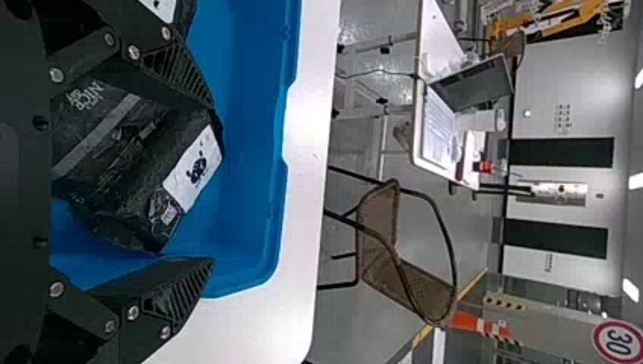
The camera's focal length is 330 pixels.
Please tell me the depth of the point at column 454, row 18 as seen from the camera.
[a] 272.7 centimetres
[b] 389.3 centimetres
b

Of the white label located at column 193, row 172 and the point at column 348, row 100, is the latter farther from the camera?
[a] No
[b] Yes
b

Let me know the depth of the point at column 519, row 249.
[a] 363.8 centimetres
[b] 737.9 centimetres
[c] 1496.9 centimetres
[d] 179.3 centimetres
b

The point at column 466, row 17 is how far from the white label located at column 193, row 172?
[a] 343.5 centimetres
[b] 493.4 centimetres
b

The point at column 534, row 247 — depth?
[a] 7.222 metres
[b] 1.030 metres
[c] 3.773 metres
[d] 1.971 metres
a

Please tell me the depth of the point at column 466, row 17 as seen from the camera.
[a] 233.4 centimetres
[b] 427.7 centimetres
b

